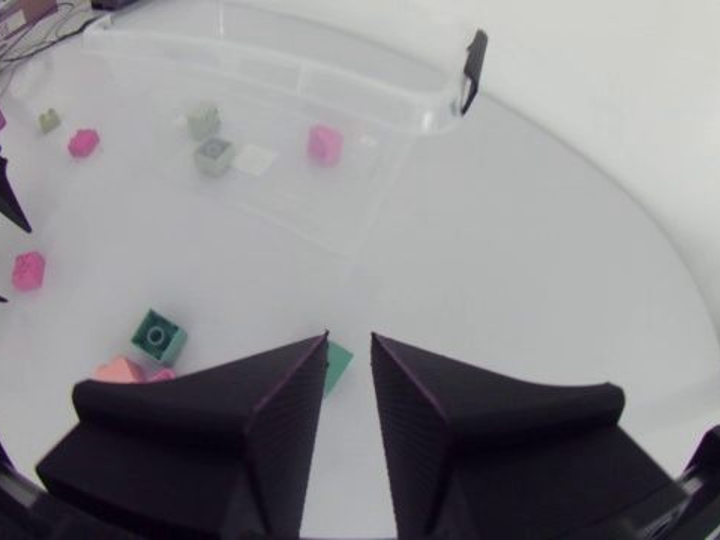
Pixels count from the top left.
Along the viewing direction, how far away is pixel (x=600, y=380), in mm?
275
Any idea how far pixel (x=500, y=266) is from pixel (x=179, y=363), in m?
0.300
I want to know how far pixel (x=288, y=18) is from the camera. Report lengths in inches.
21.6
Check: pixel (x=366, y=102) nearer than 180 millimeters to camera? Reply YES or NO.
YES
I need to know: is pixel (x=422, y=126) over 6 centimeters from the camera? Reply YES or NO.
YES
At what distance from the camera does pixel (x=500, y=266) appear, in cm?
32.1
